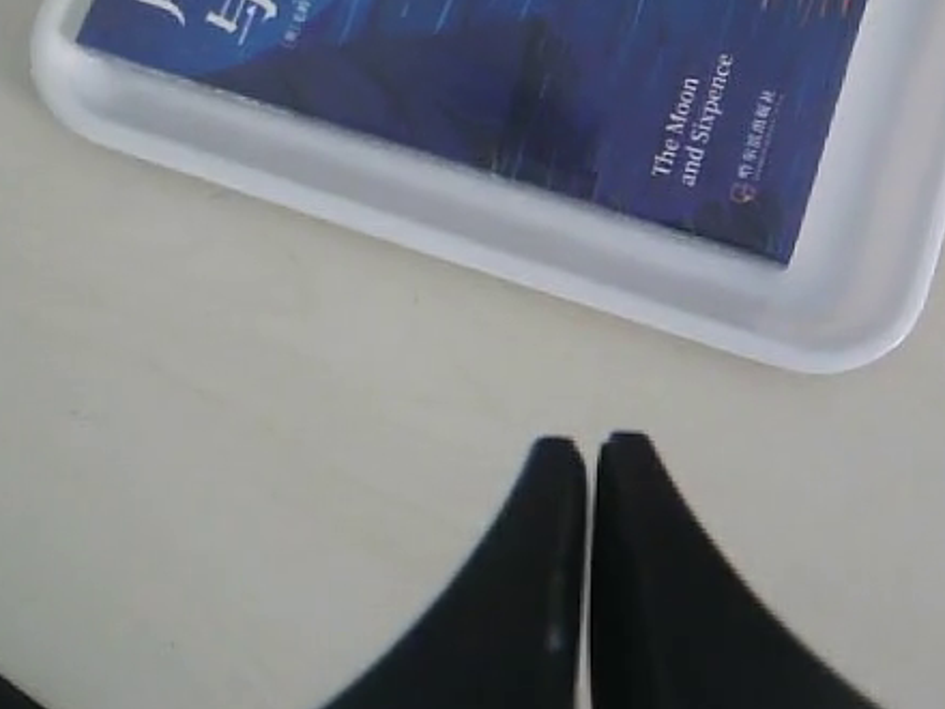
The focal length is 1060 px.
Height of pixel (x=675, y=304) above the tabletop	0.0 cm
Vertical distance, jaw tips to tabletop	17.0 cm
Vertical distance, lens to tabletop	29.4 cm
